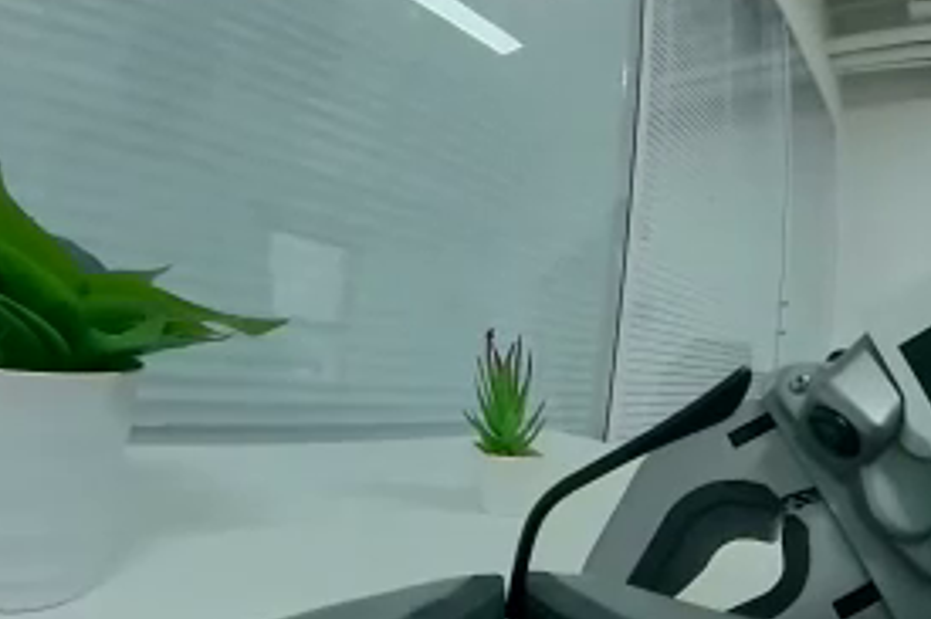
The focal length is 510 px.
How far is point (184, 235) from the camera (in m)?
0.419
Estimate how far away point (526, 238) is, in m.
0.744
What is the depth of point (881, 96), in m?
2.458
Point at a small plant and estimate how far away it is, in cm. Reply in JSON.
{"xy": [506, 397], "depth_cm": 37.5}
